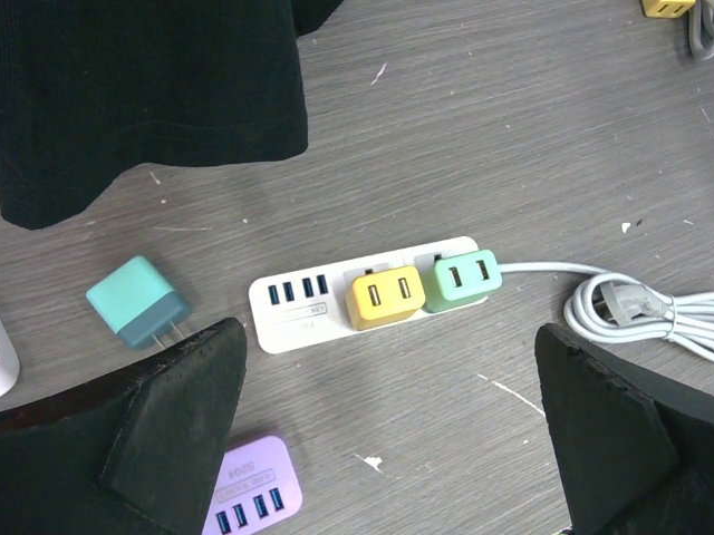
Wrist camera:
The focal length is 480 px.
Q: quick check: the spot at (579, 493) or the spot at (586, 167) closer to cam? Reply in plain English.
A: Comparing the spot at (579, 493) with the spot at (586, 167), the nearer to the camera is the spot at (579, 493).
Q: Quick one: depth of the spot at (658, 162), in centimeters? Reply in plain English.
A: The camera is separated from the spot at (658, 162) by 40.6 cm.
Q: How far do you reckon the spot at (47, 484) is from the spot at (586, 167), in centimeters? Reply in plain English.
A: The segment joining the spot at (47, 484) and the spot at (586, 167) has a length of 41.9 cm.
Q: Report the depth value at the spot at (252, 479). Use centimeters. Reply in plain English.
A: From the viewpoint of this photo, the spot at (252, 479) is 28.7 cm away.
